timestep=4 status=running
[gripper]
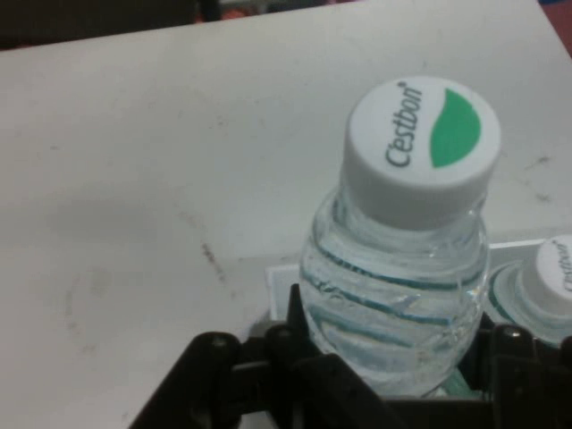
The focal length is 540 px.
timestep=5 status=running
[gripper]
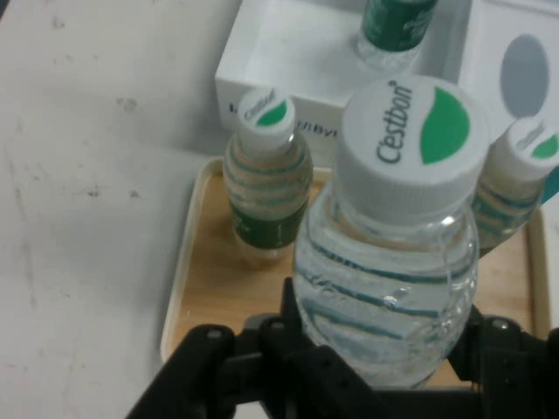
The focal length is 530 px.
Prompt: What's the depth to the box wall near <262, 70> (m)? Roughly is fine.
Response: Around 0.53 m

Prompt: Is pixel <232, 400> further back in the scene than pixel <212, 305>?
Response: Nope

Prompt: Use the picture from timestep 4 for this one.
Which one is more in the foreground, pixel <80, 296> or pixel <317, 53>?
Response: Pixel <80, 296>

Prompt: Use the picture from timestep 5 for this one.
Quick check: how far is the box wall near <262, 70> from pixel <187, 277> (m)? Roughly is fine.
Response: Around 0.22 m

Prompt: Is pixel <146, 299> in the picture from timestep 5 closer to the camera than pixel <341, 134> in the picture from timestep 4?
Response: Yep

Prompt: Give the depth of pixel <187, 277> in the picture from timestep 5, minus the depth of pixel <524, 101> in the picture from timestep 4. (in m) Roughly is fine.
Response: -0.08 m

